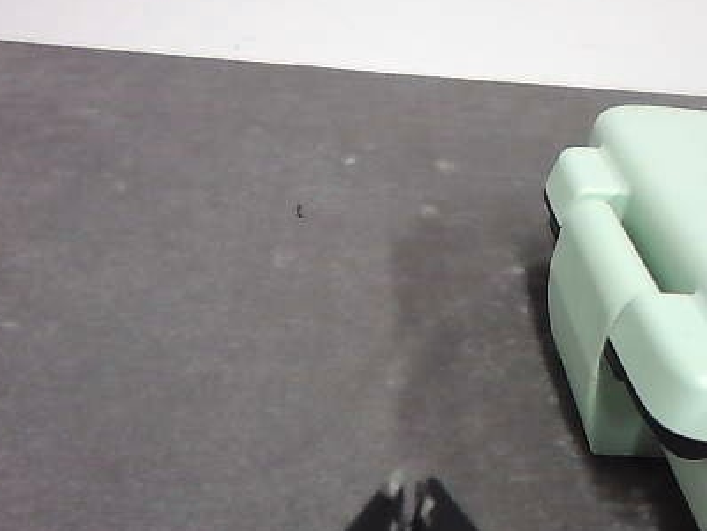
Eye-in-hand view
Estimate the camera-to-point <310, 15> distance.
27.0 inches from the camera.
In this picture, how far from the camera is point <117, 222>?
It's about 17.2 inches away.
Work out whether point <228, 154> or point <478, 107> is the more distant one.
It's point <478, 107>.
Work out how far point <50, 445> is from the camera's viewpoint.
About 11.5 inches.
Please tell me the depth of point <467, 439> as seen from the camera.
Its depth is about 11.9 inches.
